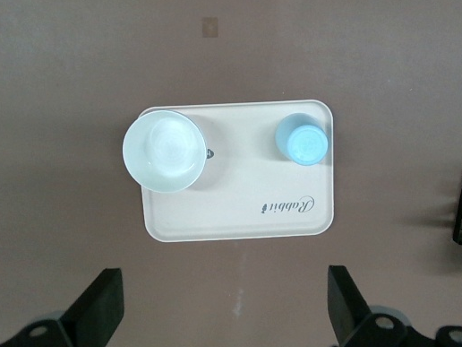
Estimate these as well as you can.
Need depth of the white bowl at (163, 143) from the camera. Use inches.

20.9in

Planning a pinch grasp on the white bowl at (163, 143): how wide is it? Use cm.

11.9cm

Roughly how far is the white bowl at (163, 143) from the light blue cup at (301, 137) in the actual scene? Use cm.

21.4cm

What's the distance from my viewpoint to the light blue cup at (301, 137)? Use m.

0.450m

